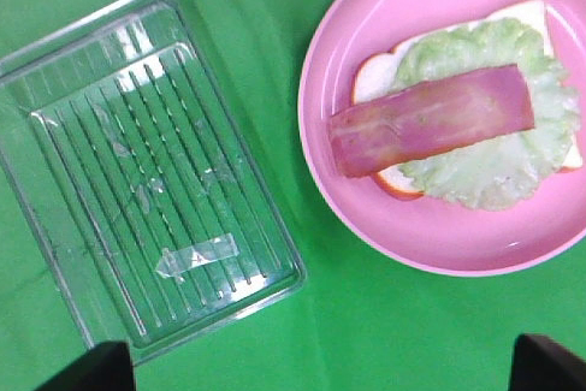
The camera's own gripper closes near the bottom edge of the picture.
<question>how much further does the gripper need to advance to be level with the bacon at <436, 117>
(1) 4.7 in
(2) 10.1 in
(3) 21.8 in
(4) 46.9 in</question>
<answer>(2)</answer>
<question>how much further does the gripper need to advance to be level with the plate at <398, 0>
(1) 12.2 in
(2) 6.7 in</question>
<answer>(1)</answer>
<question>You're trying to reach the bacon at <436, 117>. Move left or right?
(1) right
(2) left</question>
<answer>(1)</answer>
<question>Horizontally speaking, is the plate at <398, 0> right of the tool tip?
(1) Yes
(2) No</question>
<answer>(1)</answer>
